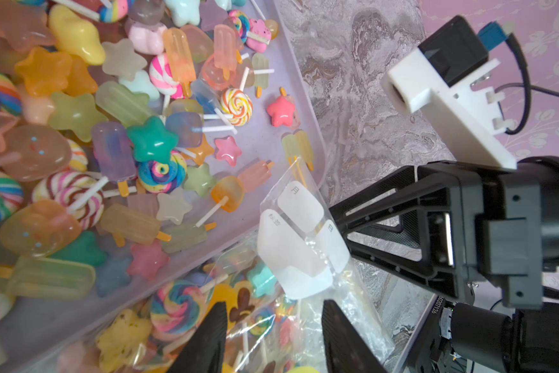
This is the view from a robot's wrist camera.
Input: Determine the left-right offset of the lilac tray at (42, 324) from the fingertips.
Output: Probably 4.3in left.
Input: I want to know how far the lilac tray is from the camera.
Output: Roughly 4.0in from the viewpoint.
